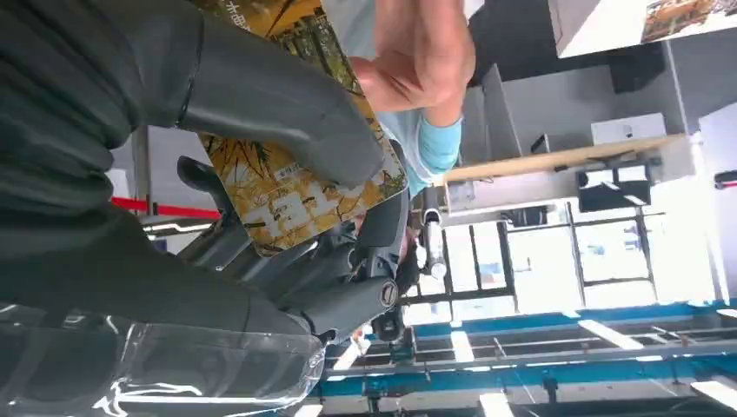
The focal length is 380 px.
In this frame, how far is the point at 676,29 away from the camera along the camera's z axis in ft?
1.298

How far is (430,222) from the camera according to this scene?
83.16 inches

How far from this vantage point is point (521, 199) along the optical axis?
2.715 m

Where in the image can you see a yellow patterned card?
(296, 187)

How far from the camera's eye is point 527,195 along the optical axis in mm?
2708

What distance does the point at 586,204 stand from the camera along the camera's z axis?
2496 millimetres
